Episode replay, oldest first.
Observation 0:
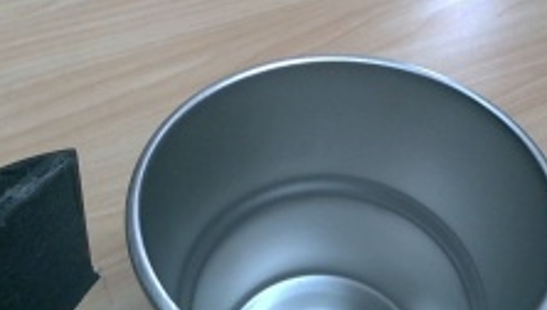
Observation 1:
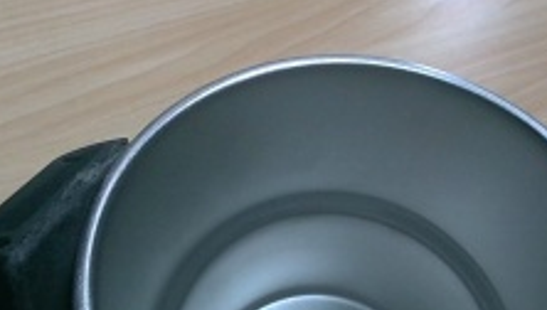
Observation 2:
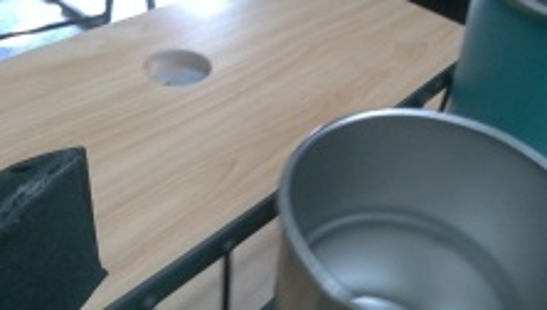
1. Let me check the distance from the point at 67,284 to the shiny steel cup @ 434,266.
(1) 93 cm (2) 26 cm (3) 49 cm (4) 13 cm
4
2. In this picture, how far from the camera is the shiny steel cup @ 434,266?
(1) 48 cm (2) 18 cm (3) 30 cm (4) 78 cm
2
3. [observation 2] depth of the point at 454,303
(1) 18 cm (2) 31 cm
1
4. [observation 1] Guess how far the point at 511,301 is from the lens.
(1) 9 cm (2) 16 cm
1
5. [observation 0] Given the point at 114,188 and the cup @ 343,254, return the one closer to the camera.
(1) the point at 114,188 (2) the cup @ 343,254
2
